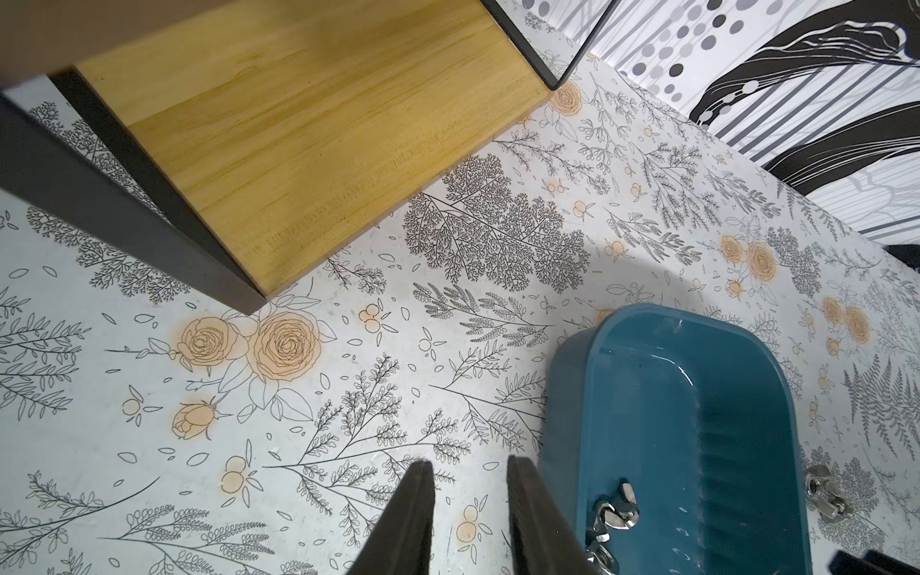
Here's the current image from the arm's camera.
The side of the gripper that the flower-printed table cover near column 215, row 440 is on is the left.
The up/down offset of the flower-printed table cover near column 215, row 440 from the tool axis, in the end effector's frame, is 6.1 cm down.
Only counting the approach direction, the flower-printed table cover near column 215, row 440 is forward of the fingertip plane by 6.0 cm.
